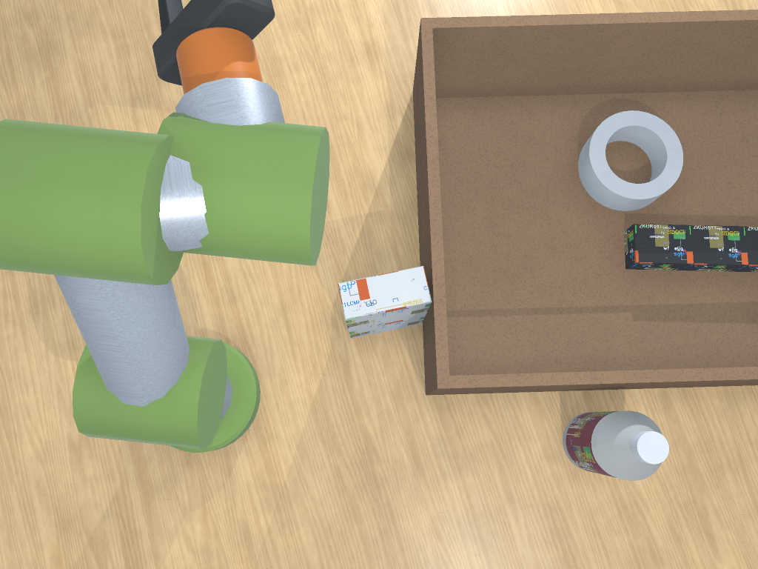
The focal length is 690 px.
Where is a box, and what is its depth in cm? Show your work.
Position in the image: (385, 301)
Edges: (344, 311), (429, 293)
Size in the image = sqrt((429 - 344)**2 + (311 - 293)**2) = 87 px
Physical size ~ 8.8 cm
Distance = focal length * physical size / size in the image = 690 * 8.8 / 87 = 69.8 cm
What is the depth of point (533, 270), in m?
0.868
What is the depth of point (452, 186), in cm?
89.0
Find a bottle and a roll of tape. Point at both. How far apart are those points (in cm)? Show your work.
Bottle: pixel (615, 444), depth ~ 68.1 cm
Roll of tape: pixel (648, 141), depth ~ 87.6 cm
Gap in the image plane ~ 35.7 cm
Depth gap = 87.6 - 68.1 = 19.5 cm
Distance = sqrt(gap in the image plane**2 + depth gap**2) = sqrt(35.7**2 + 19.5**2) = 40.7 cm
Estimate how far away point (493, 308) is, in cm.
85.9
